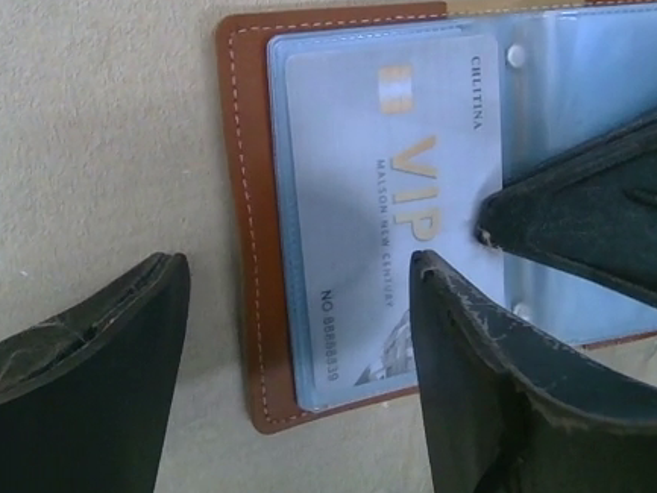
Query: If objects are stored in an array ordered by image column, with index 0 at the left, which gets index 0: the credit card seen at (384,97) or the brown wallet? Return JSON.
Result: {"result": "the brown wallet"}
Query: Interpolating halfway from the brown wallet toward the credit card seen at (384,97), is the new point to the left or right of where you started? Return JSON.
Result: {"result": "right"}
